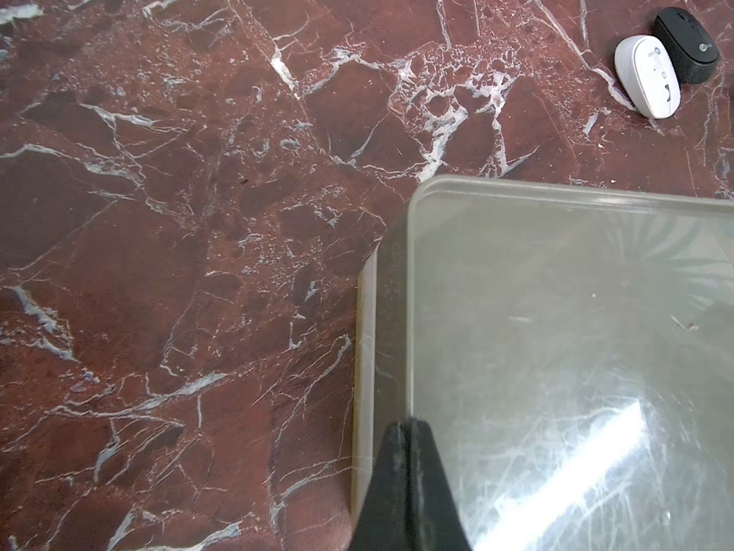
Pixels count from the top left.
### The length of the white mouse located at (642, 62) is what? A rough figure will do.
~10 cm

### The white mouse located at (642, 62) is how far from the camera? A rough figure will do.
~39 cm

